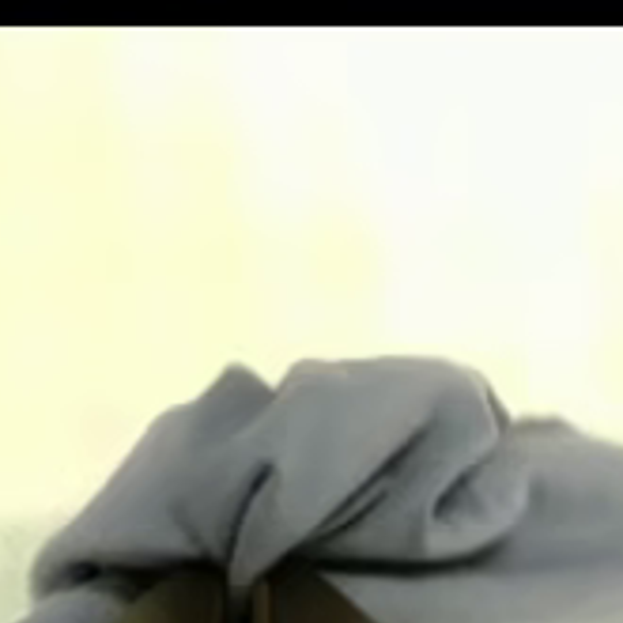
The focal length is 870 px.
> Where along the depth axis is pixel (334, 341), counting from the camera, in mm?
541
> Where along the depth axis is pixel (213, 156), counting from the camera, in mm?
570
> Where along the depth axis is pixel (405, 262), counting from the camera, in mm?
552
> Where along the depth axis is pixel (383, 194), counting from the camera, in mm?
560
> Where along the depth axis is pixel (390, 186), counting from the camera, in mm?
561
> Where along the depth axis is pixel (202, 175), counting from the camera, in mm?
567
